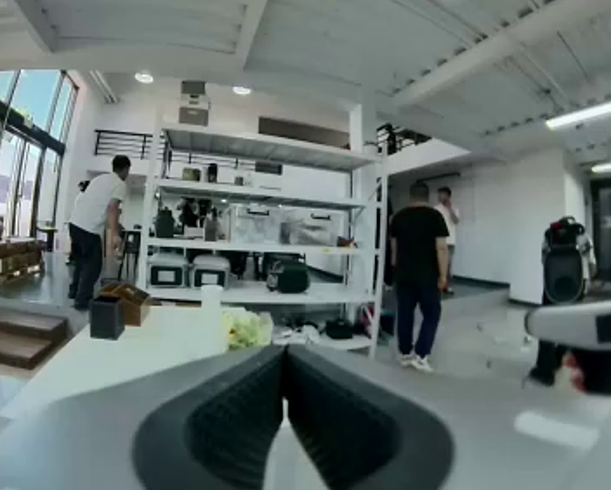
Need the closer of the spot at (162, 35) and the spot at (384, 308) to the camera.
A. the spot at (162, 35)
B. the spot at (384, 308)
A.

What's the camera's distance to the spot at (379, 353)?
A. 2.5 m
B. 0.7 m
C. 4.8 m
D. 1.3 m
A.

what is distance between the spot at (162, 35) and the spot at (341, 327)
A. 5.6 m
B. 3.1 m
B.

If you measured from the camera, would the spot at (136, 52) or the spot at (96, 19) be closer?
A. the spot at (136, 52)
B. the spot at (96, 19)
B.

Can you measure the spot at (136, 52) to the spot at (379, 353)?
A. 3.7 m
B. 15.2 m
C. 7.5 m
D. 1.8 m
A.

